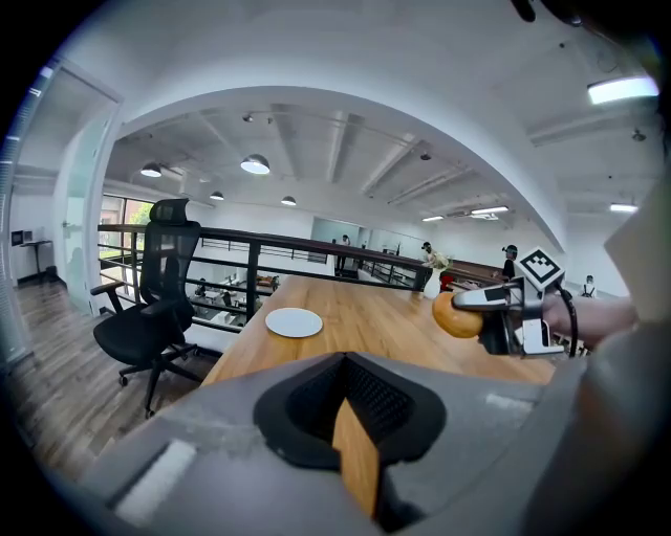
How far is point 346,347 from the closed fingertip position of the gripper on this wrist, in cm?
28.8

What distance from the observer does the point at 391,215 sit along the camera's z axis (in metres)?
6.148

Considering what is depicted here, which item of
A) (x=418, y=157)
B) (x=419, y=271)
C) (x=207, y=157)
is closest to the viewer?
(x=419, y=271)

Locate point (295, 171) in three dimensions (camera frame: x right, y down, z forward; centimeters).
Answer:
(-149.8, -355.4, 502.1)

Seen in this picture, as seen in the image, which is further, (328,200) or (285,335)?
(328,200)

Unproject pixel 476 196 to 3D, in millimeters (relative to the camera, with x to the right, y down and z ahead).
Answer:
(4298, -2299, 3696)

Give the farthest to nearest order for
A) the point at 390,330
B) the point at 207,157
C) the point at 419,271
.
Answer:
the point at 207,157
the point at 419,271
the point at 390,330

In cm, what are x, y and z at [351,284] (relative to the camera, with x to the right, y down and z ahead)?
(9.3, 8.9, 100.6)

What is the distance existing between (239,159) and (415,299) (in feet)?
20.714

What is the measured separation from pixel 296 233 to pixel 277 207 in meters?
1.334

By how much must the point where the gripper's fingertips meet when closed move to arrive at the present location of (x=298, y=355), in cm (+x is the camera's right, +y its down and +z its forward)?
(-9.0, 12.6, 19.6)

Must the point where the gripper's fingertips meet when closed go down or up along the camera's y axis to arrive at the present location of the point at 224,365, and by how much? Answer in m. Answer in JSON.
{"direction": "down", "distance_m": 0.119}

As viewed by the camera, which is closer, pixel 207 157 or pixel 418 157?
pixel 418 157

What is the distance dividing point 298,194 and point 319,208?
1.023 meters

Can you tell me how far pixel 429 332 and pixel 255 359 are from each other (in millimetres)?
538

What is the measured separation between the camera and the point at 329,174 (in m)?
5.179

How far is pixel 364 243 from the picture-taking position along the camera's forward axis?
6176mm

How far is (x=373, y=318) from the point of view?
0.551 m

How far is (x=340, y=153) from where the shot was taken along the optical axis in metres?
3.965

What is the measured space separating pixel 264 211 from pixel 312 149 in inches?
125.47

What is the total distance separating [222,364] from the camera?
0.741 ft

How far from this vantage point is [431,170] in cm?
347.5

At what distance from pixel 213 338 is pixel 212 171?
6.367 metres

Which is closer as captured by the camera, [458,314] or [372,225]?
[458,314]

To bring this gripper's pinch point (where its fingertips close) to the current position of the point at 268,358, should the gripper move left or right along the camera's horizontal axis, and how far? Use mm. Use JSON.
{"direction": "left", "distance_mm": 143}

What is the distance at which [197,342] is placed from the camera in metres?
0.958

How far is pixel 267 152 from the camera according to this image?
3982mm
